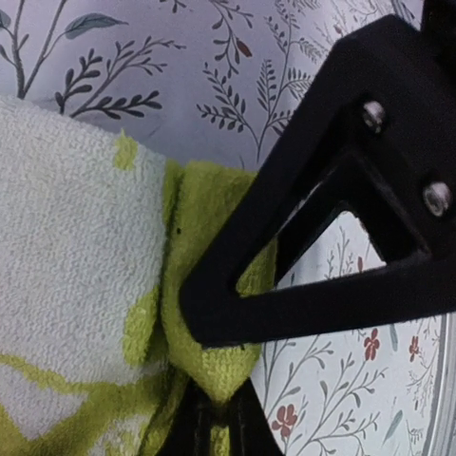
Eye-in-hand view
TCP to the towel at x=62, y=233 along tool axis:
6 millimetres.
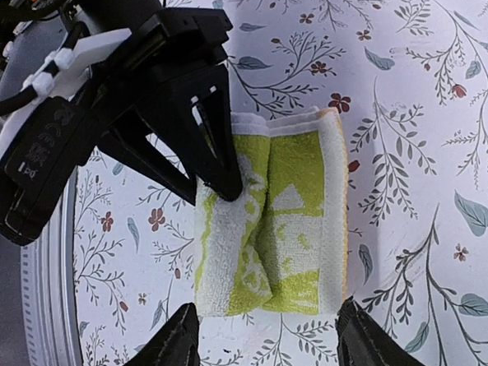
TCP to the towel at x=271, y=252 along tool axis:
65 millimetres.
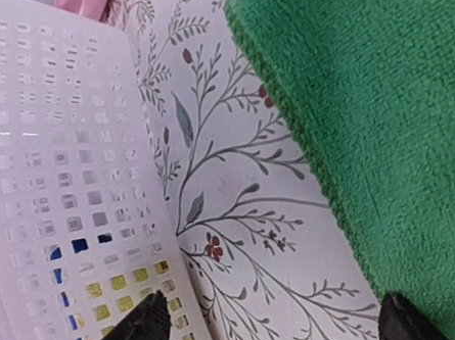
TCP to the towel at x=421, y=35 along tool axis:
16 millimetres.
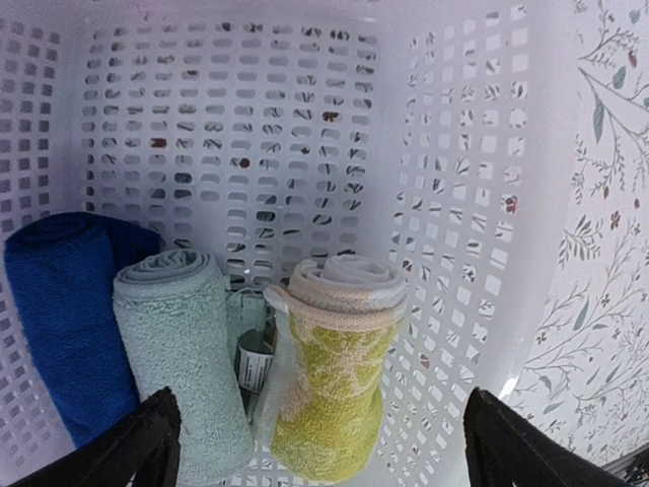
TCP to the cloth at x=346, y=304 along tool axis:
58 millimetres.
